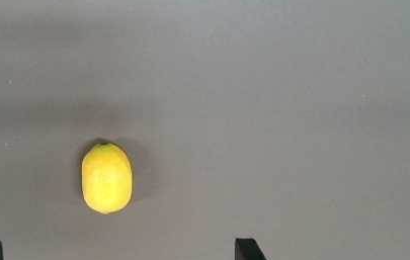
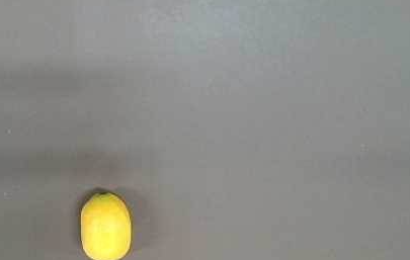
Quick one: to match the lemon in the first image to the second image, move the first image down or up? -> down
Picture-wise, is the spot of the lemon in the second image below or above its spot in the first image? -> below
